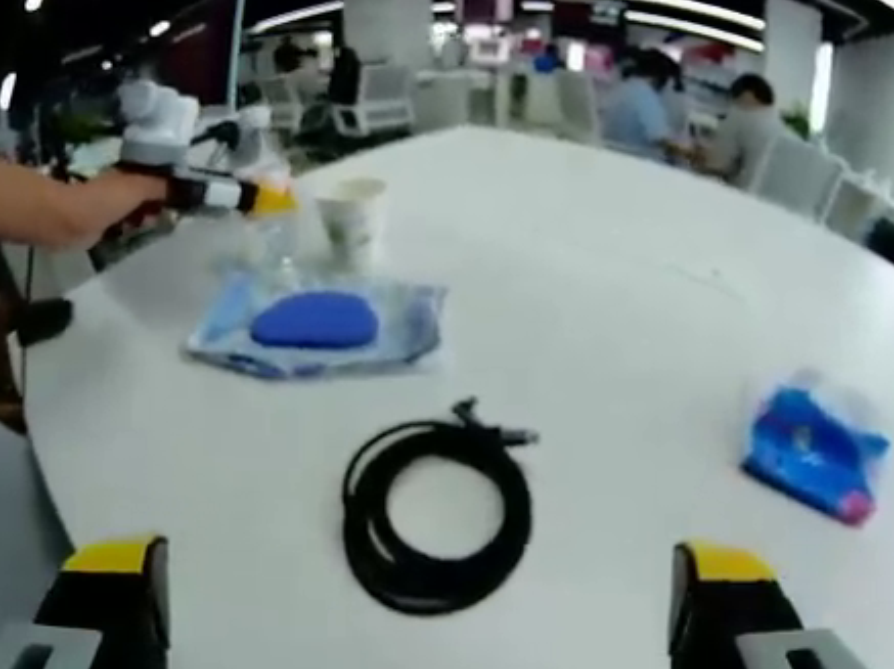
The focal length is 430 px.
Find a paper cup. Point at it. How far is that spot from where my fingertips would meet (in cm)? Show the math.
Where the fingertips would meet: pixel (448, 531), depth ≈ 12.8 cm
Paper cup: pixel (348, 205), depth ≈ 38.5 cm
Ahead = object depth − fingertip depth = 38.5 − 12.8 = 25.7 cm
Right of the fingertips ≈ -7.1 cm
Down from the fingertips ≈ -19.4 cm
Total distance = √(ahead² + right² + down²) = √(25.7² + (-7.1)² + (-19.4)²) = 33.0 cm
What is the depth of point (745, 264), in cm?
44.8
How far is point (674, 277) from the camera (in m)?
0.417
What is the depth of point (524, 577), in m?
0.193
